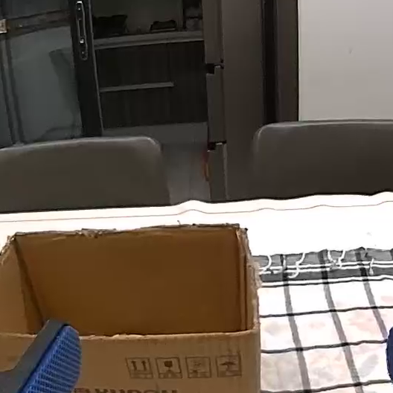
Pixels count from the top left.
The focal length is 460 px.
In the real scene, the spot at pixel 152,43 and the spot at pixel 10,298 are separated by 319 cm, point to point.
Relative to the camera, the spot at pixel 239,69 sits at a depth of 176 cm.
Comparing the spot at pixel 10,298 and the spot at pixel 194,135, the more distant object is the spot at pixel 194,135.
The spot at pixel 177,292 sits 46 cm from the camera.
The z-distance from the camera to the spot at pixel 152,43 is 334 cm.
